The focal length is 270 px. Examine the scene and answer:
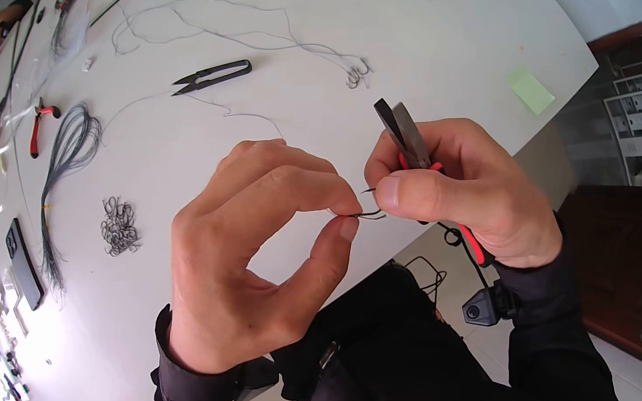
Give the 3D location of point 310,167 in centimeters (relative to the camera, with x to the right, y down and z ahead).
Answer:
(-0.5, -1.5, 11.9)

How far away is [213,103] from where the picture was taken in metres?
0.269

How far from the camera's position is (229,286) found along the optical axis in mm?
95

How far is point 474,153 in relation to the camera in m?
0.121

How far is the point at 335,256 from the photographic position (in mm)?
118

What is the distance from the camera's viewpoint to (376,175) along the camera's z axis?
0.443ft

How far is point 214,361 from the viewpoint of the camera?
10.8cm

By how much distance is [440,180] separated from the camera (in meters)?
0.102

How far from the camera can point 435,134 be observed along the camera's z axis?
0.130m

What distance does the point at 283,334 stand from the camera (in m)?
0.110

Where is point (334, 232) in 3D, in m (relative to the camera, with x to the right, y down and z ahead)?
(0.006, 0.014, 0.123)

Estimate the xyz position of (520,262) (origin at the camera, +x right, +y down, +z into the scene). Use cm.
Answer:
(13.3, 3.6, 13.9)
